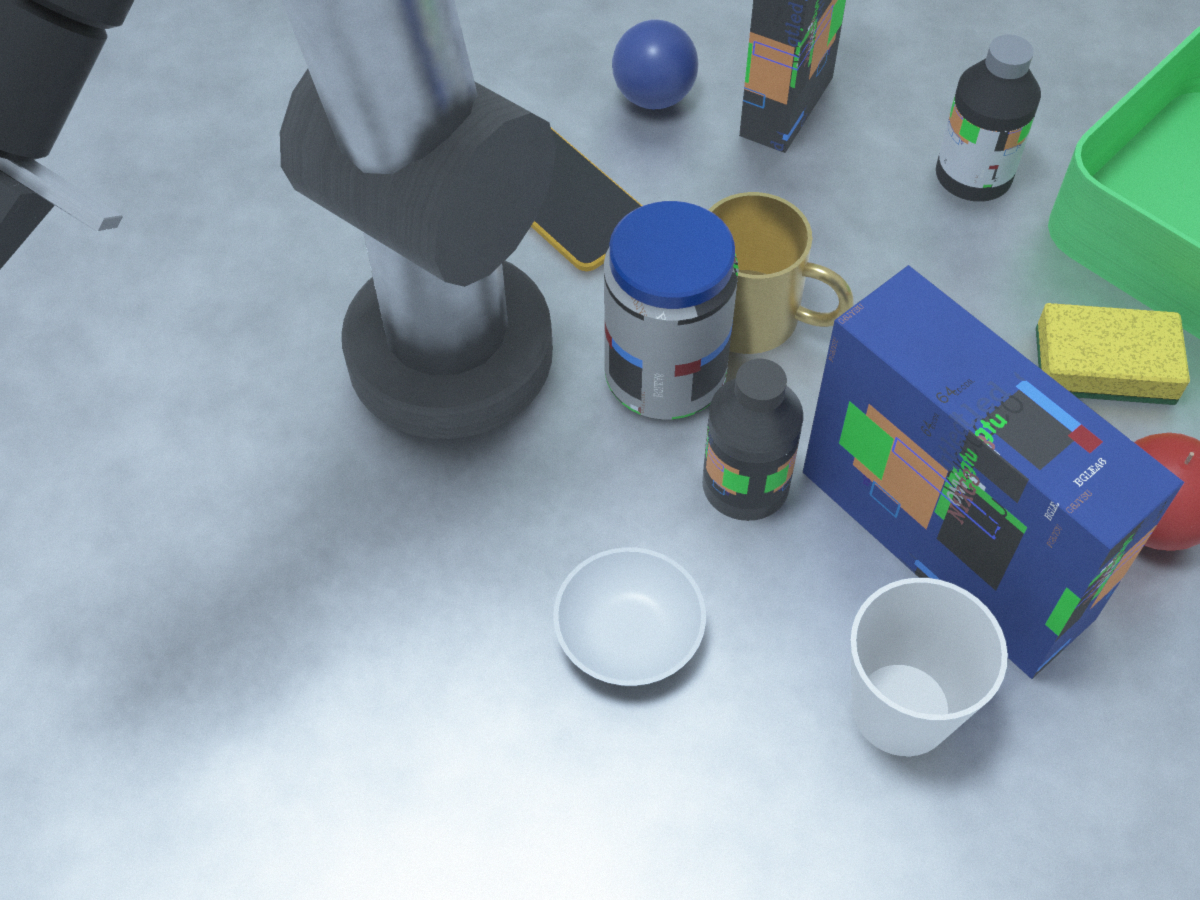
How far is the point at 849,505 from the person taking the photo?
3.069 feet

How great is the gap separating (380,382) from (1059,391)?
43.0 cm

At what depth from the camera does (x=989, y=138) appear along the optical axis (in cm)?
103.3

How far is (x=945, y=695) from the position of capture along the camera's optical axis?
87.1 centimetres

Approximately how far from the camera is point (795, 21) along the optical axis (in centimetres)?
100.9

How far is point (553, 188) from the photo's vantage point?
42.78 inches

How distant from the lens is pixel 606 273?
0.904 m

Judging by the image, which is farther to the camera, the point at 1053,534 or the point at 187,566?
the point at 187,566

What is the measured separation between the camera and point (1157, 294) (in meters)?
1.019

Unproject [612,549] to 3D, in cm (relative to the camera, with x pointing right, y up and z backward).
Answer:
(0.8, -6.2, -90.2)

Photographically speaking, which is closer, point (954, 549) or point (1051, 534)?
point (1051, 534)

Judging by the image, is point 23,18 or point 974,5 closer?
point 23,18

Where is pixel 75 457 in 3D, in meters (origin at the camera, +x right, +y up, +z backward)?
(-0.351, -0.005, -0.972)

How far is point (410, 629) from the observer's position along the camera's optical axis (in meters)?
0.902

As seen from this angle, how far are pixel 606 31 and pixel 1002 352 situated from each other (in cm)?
52.6

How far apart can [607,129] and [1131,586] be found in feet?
1.695

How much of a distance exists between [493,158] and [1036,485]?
341 millimetres
